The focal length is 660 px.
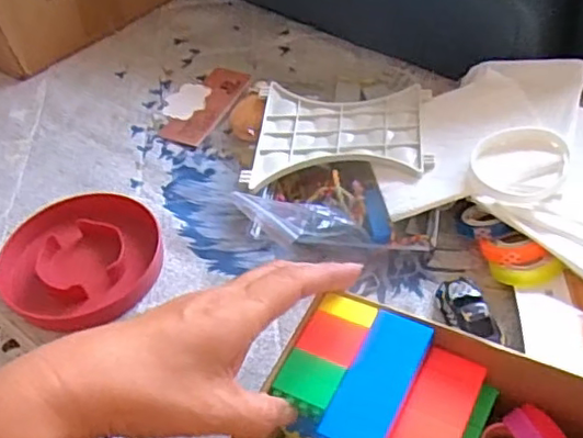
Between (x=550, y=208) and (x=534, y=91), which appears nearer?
(x=550, y=208)

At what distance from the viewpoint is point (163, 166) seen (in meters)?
0.584

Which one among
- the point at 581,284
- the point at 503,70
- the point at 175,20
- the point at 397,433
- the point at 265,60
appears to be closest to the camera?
the point at 397,433

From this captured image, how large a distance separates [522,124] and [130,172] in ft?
1.067

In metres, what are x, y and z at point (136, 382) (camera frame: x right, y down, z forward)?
(-0.066, 0.070, 0.282)

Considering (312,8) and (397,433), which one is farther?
(312,8)

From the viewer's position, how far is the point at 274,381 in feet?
1.122

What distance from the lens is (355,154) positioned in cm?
51.4

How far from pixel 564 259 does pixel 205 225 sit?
0.269 m

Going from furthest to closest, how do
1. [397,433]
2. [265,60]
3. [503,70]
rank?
[265,60]
[503,70]
[397,433]

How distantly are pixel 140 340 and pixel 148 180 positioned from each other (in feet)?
0.982

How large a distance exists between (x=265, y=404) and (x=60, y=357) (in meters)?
0.096

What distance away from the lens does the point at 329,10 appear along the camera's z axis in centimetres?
68.7

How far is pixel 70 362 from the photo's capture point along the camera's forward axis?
283 millimetres

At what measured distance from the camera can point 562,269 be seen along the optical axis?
43.6cm

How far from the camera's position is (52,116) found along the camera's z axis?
0.652 meters

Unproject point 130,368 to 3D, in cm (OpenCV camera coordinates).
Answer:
(-6.9, 6.5, 28.4)

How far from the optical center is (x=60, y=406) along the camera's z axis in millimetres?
271

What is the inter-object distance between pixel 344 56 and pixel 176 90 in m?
0.167

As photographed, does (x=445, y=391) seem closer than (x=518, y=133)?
Yes

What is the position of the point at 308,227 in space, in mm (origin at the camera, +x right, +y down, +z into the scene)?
(12, 6, 432)

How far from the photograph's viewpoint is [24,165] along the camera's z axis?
1.996 feet

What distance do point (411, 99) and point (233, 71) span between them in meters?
0.193
